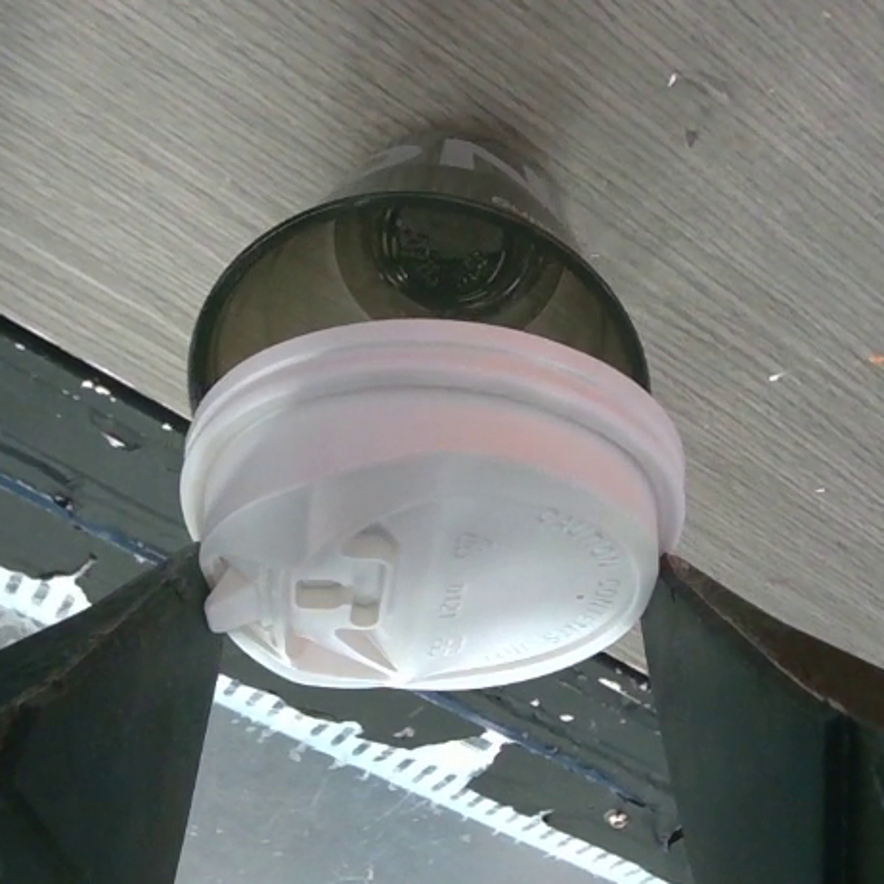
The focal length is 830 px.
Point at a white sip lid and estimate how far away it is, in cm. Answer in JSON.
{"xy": [435, 473], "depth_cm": 11.2}
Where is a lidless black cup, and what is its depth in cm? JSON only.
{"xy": [435, 240], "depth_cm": 14.4}
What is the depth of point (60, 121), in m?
0.224
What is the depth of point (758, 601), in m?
0.311
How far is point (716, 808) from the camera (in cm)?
10.8
